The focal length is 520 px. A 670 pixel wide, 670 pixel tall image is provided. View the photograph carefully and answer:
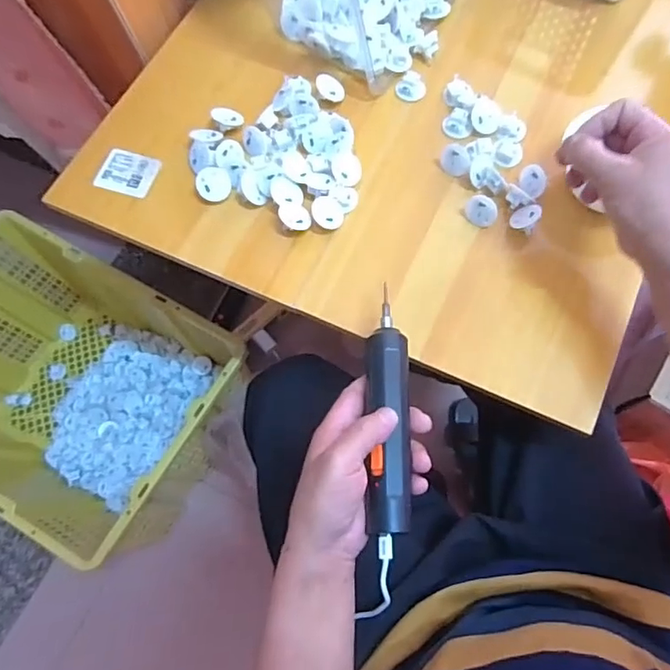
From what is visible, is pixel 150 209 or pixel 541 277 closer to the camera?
pixel 541 277

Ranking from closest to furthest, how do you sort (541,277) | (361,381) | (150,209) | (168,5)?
(361,381) < (541,277) < (150,209) < (168,5)

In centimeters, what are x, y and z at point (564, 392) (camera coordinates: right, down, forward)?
(21.4, 5.3, 45.1)

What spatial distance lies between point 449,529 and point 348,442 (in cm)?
19.8

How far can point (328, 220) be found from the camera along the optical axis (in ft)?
1.702

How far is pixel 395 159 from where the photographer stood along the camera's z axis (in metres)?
0.556

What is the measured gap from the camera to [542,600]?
0.440 metres

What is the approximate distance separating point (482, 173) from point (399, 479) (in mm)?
320

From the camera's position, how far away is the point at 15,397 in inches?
40.73

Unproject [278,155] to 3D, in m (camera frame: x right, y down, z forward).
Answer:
(-0.052, -0.186, 0.558)

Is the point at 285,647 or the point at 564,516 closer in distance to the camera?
the point at 285,647

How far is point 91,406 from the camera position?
0.971 m

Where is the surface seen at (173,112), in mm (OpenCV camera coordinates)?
(-172, -246, 612)

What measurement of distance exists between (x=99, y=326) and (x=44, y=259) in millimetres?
155

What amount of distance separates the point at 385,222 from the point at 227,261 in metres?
0.164

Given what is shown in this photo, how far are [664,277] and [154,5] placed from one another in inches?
24.73

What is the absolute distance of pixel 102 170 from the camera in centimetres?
59.0

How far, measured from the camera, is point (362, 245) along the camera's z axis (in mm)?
523

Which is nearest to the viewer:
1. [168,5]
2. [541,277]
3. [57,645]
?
[541,277]

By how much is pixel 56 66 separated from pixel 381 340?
54.3 centimetres

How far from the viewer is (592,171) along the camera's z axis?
1.226 ft

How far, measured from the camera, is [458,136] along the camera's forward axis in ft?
1.808

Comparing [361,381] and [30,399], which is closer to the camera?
[361,381]
